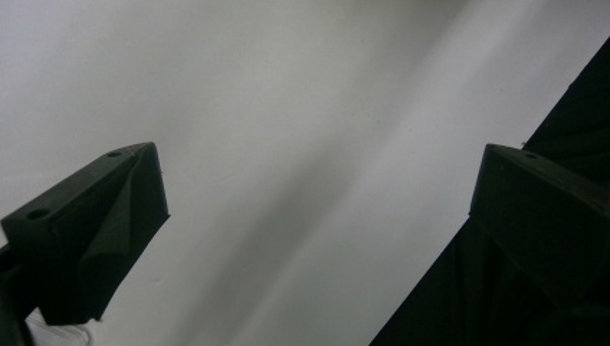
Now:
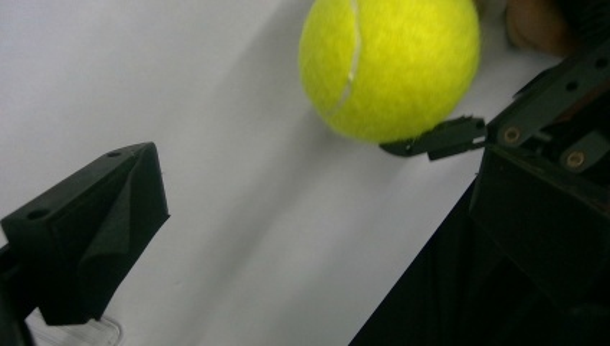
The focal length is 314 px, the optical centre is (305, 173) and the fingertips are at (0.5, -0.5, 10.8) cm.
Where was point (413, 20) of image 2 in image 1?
out of view
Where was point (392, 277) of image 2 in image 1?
[414, 276]
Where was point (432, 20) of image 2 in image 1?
out of view
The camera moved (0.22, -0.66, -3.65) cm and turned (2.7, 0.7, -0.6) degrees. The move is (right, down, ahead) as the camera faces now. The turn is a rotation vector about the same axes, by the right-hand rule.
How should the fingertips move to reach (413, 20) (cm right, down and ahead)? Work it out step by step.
Same point in image 1: out of view, so can't triangulate
Depth ≈ 9.4 cm
Right of the camera = (x - centre x) · depth / focal length = (413 - 305) · 9.4 / 314 = 3.2 cm
Down from the camera = (y - centre y) · depth / focal length = (20 - 173) · 9.4 / 314 = -4.6 cm
From the fingertips = (right, down, depth) - fingertips = (3.2, -4.6, 9.4) - (0.5, -0.5, 10.8) = (2.7, -4.1, -1.4) cm
Would closing now pinch that exact spot? no
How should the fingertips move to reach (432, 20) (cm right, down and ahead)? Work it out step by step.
Same point in image 1: out of view, so can't triangulate
Depth ≈ 9.5 cm
Right of the camera = (x - centre x) · depth / focal length = (432 - 305) · 9.5 / 314 = 3.8 cm
Down from the camera = (y - centre y) · depth / focal length = (20 - 173) · 9.5 / 314 = -4.6 cm
From the fingertips = (right, down, depth) - fingertips = (3.8, -4.6, 9.5) - (0.5, -0.5, 10.8) = (3.3, -4.1, -1.3) cm
Would closing now pinch that exact spot? no
